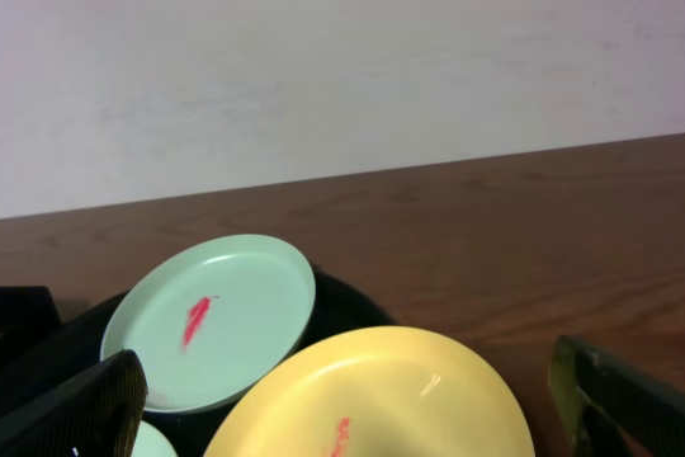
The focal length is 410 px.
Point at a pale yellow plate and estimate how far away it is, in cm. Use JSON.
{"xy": [387, 391], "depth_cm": 26.4}
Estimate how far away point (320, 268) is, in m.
0.430
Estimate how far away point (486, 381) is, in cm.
24.5
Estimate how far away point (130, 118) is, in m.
0.572
